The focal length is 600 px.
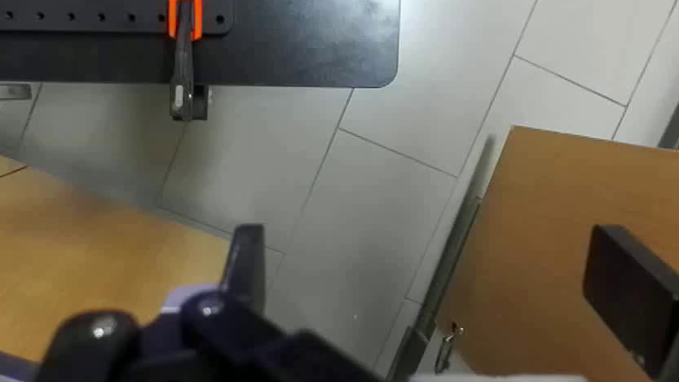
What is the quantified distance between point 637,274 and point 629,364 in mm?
676

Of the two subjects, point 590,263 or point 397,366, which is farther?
point 397,366

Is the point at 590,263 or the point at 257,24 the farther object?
the point at 257,24

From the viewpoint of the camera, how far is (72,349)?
99mm

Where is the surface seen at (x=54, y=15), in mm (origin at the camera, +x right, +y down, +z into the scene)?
(-243, -150, 496)

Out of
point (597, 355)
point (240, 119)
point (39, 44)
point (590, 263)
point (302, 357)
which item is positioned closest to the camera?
point (302, 357)

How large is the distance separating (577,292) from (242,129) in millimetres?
714

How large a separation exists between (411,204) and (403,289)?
19.2cm

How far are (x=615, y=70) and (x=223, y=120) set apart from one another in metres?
0.856

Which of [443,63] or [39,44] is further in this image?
[443,63]

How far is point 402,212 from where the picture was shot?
1320 mm

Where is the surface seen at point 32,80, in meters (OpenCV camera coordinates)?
(-0.269, -0.097, 0.510)

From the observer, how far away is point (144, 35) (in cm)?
51.3

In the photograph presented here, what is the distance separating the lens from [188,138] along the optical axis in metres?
1.234

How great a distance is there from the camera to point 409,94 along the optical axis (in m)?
1.282

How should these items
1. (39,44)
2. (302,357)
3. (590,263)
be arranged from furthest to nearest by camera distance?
(39,44)
(590,263)
(302,357)

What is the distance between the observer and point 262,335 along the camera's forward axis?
4.10 inches

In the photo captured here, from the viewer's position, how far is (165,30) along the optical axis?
0.505m

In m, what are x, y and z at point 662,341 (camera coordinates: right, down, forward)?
(0.068, 0.032, 0.131)

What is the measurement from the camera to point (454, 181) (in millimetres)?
1323

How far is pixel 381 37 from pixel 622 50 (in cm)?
99.6

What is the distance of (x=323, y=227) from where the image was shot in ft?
4.276

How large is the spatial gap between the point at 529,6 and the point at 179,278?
3.055 ft
